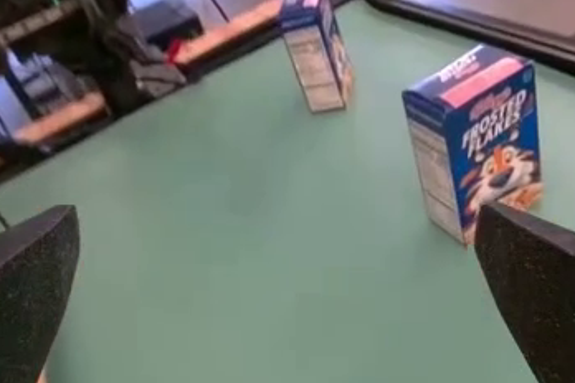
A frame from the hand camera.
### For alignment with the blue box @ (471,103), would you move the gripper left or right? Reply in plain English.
Pretty sure it's right.

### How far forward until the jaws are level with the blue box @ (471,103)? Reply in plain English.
Something like 216 millimetres.

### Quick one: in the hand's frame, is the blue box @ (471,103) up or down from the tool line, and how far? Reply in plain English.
Move the gripper 34 millimetres down.

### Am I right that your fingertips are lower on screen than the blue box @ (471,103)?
Yes.

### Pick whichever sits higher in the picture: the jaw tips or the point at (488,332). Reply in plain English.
The jaw tips are higher in the picture.

